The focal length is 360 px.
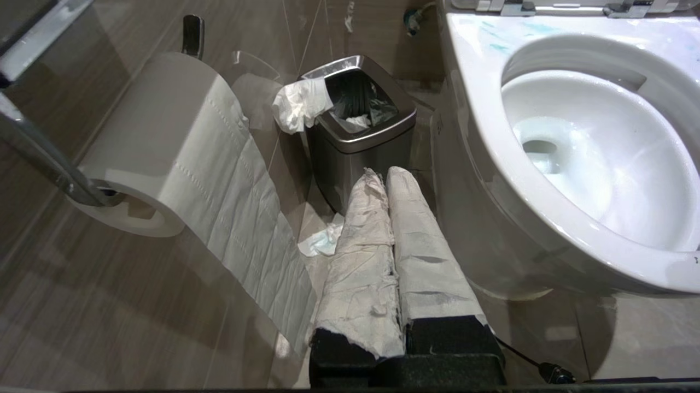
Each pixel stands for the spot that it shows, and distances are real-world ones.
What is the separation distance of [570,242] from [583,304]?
507 mm

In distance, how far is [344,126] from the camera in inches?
26.92

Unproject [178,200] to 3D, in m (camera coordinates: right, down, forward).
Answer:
(-0.096, -0.002, 0.198)

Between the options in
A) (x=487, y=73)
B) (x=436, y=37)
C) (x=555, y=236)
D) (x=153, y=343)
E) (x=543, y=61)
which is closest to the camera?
(x=153, y=343)

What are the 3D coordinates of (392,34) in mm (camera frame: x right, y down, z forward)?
(131, -515, 1070)

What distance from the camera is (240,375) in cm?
55.9

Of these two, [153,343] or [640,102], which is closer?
[153,343]

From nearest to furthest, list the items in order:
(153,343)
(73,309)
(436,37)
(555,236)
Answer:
(73,309), (153,343), (555,236), (436,37)

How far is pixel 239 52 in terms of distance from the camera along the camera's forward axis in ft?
1.556

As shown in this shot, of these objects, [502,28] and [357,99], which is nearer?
[502,28]

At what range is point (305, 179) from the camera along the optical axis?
2.977 ft

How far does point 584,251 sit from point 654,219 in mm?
225

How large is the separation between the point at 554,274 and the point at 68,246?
54.4 cm

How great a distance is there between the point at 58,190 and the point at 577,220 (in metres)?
0.468

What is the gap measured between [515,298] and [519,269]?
126 millimetres

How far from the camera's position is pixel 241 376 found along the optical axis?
564mm

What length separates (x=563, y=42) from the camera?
0.572m

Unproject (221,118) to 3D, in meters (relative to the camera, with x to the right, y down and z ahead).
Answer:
(-0.088, -0.059, 0.242)

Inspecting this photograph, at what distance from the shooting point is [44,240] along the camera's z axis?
0.713 ft

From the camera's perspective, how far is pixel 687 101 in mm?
515

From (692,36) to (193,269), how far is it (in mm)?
809

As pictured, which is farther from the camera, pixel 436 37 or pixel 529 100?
pixel 436 37

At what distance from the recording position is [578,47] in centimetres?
57.8
